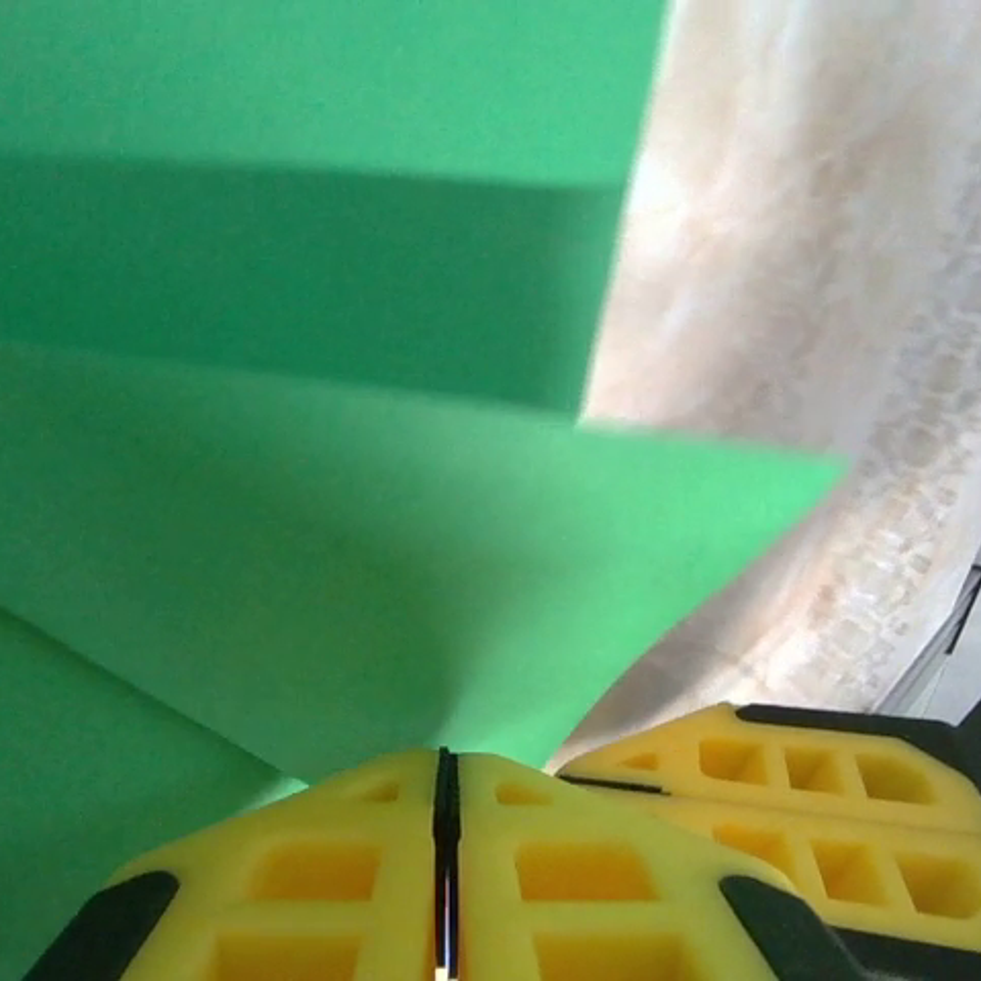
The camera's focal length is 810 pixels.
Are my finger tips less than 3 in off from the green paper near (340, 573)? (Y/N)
Y.
